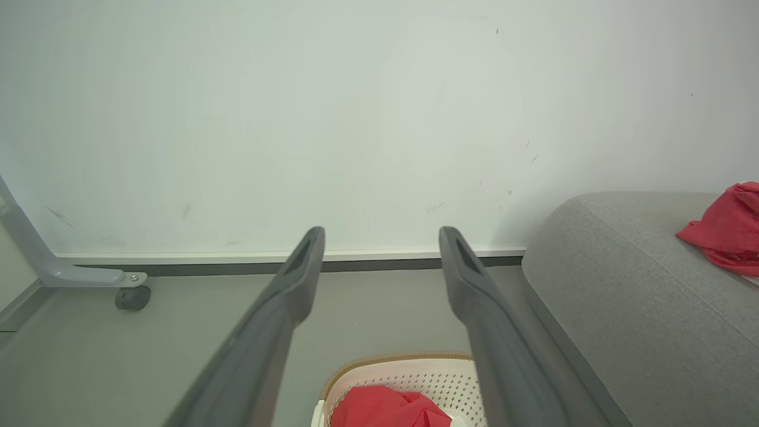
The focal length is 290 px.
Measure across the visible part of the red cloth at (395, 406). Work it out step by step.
True size ≈ 15.7 cm
Edge pixels: (338, 406), (436, 406)
Apparent size = 436 - 338 = 98 px
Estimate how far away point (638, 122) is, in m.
0.65
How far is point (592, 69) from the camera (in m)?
0.57
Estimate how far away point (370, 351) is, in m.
0.61
